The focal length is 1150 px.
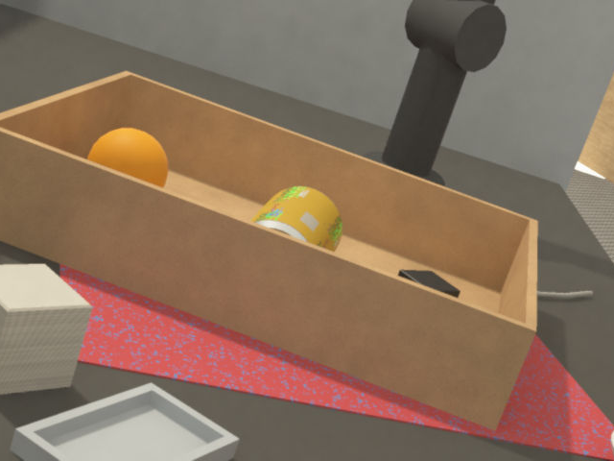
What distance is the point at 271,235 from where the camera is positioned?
0.762 metres

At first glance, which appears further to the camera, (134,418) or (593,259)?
(593,259)

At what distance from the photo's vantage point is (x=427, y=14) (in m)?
1.187

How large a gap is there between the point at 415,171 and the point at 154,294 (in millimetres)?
500

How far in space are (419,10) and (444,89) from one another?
0.086 meters

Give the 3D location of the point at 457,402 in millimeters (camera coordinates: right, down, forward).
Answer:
(100, 114, 766)

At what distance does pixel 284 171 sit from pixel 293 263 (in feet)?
0.986

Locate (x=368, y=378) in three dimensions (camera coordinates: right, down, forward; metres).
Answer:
(0.042, 0.099, 0.774)

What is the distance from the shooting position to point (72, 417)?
1.939 feet

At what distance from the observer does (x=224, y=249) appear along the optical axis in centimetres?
77.1

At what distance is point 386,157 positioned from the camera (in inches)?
48.68

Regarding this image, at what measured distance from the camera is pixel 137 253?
784 millimetres

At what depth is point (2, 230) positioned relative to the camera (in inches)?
31.48

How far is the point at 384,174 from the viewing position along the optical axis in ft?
3.404

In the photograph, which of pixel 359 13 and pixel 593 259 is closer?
pixel 593 259

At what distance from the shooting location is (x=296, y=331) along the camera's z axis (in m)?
0.776

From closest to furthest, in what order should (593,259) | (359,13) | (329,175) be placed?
1. (329,175)
2. (593,259)
3. (359,13)

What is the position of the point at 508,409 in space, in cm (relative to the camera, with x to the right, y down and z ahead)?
(14.1, 12.5, 80.6)

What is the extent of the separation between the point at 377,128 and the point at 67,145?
26.89 inches

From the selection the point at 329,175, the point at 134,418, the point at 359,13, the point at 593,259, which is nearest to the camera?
the point at 134,418

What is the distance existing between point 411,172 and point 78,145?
1.272 ft

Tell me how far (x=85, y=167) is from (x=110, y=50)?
75.6 centimetres

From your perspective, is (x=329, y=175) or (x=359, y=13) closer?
(x=329, y=175)
